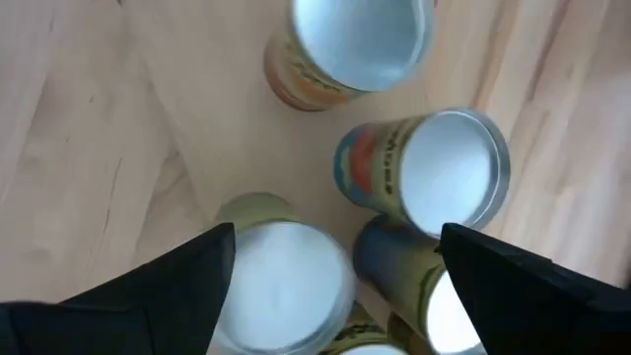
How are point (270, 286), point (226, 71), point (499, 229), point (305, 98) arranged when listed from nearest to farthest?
1. point (270, 286)
2. point (305, 98)
3. point (226, 71)
4. point (499, 229)

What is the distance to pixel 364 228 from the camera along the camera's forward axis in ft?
0.847

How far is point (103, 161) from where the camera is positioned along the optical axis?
243mm

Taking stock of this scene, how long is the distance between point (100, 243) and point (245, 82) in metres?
0.170

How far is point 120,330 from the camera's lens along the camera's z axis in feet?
0.169

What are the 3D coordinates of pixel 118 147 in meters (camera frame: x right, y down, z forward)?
(-0.150, -0.024, 0.245)

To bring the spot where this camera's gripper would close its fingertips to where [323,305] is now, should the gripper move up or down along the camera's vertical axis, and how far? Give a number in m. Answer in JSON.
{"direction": "down", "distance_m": 0.039}

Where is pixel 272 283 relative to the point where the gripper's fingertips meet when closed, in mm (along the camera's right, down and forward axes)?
(-28, 27, 29)

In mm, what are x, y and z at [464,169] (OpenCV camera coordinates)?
(81, -5, 169)

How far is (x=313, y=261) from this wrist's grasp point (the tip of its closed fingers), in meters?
0.040

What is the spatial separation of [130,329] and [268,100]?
0.194 meters

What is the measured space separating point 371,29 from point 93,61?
0.694ft

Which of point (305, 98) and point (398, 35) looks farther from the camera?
point (305, 98)

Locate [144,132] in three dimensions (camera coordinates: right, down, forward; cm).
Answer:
(-13.2, -3.6, 24.9)

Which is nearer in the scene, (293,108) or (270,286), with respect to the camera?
(270,286)

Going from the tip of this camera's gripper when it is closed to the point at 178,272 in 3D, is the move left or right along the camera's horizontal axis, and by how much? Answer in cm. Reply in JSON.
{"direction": "left", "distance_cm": 4.0}

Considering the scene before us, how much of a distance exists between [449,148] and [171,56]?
181mm

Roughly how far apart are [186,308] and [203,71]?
7.15 inches

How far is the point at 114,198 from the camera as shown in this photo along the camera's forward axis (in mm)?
248

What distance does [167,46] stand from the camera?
208 mm

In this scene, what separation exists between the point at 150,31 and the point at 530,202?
40.3 cm

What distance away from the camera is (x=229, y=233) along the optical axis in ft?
0.321

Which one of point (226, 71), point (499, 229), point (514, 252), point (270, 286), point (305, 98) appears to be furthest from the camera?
point (499, 229)

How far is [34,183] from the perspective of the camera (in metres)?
0.232

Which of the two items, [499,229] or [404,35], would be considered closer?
[404,35]

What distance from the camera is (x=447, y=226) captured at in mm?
105

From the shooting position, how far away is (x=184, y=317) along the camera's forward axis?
7.2cm
